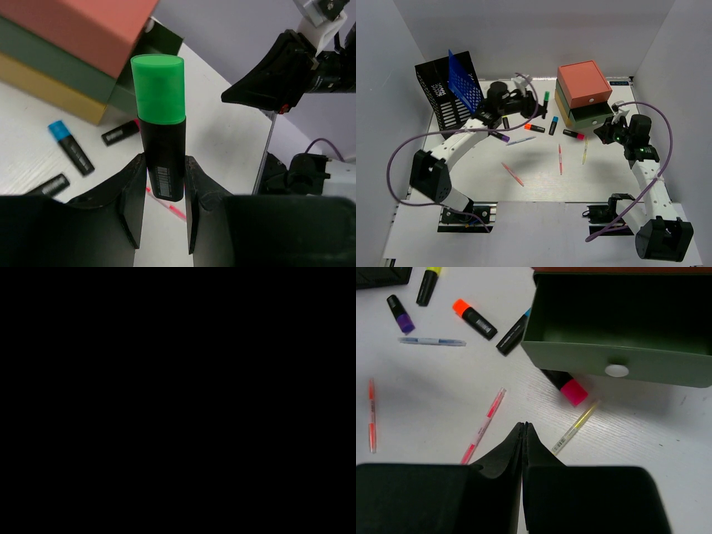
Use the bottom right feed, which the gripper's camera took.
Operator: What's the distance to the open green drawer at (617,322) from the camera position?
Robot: 25.0 centimetres.
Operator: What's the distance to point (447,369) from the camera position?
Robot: 39.4 centimetres.
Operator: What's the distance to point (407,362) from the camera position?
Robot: 42.1 centimetres.
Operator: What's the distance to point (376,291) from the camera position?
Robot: 49.2 centimetres.
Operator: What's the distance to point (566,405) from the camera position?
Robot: 32.6 centimetres.
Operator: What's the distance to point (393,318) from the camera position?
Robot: 45.8 centimetres.
